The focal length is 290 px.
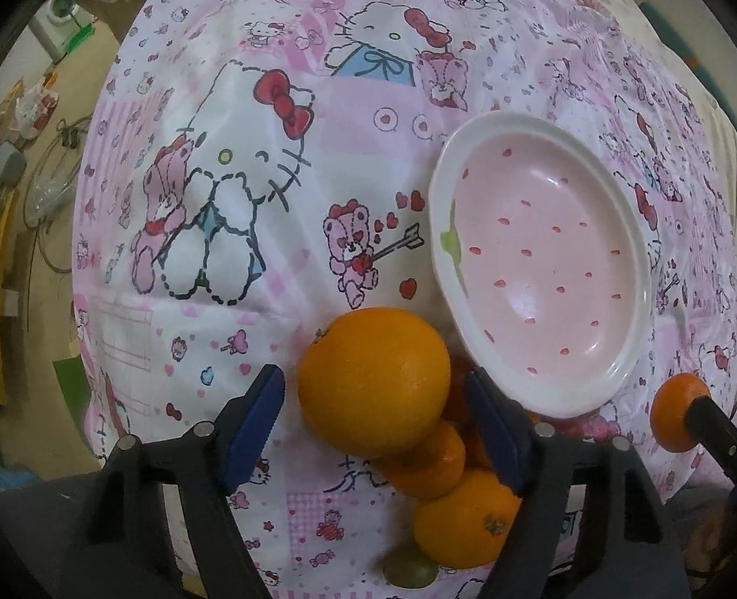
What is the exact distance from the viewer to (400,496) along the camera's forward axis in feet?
0.439

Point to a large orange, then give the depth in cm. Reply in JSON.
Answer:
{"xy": [373, 380], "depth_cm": 9.3}

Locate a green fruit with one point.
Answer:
[409, 568]

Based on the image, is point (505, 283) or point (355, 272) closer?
point (355, 272)

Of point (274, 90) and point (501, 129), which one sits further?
point (501, 129)

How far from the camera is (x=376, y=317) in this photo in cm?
10.8

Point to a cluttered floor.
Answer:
(43, 188)

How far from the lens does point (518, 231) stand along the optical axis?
167 mm

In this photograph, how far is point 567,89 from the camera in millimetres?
185

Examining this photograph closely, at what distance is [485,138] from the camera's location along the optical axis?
15.3cm

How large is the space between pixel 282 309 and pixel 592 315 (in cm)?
20.7

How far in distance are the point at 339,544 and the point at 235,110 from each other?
0.777 feet

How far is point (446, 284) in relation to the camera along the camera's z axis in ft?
0.418

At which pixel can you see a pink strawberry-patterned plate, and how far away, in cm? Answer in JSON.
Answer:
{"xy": [538, 254], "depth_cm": 16.8}

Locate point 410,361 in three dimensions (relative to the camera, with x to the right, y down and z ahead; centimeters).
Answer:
(1.4, 2.1, 9.8)

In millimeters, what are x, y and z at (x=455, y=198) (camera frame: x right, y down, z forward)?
(47, -55, 148)

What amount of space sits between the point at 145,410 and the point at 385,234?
0.152 meters

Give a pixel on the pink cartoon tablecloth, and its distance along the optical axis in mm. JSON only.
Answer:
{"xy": [206, 321], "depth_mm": 116}

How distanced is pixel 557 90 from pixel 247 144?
0.276 meters

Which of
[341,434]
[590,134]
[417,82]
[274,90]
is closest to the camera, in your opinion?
[341,434]

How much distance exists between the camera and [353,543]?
4.81 inches

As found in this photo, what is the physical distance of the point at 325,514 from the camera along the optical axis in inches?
4.79
